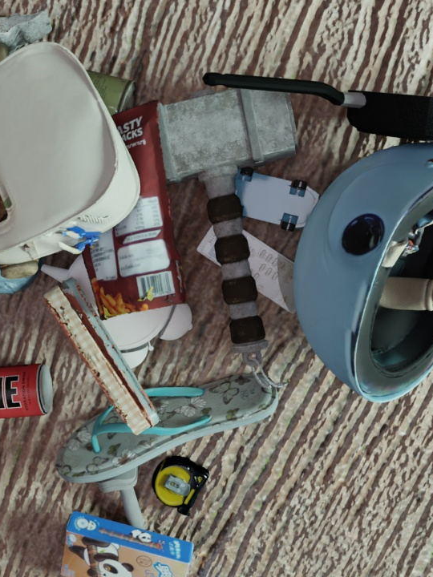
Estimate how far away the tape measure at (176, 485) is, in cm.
88.5
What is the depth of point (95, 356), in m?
0.762
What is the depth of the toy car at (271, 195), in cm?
83.2
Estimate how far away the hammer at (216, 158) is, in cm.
79.2
